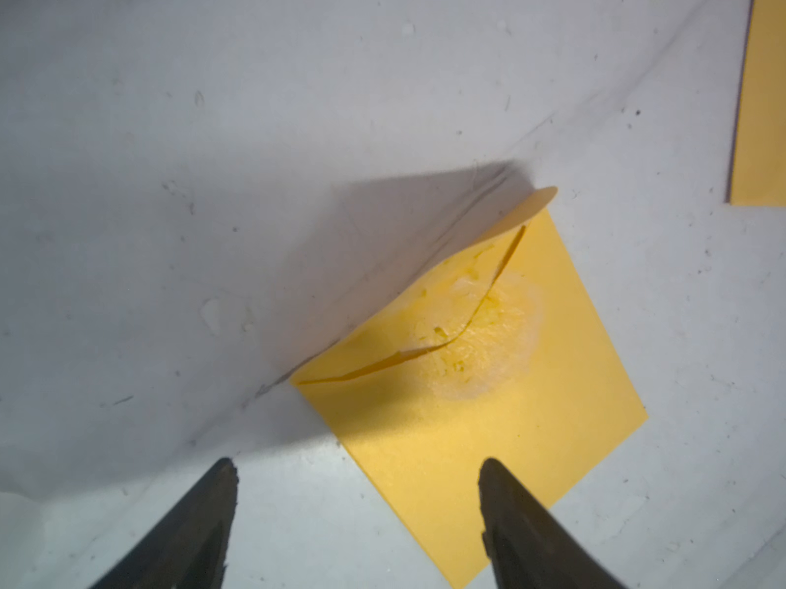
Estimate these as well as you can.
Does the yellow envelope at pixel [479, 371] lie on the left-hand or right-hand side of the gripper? right
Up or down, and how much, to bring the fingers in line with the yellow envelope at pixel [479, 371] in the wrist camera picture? 0.004 meters up
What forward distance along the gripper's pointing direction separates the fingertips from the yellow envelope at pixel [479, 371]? about 0.039 meters
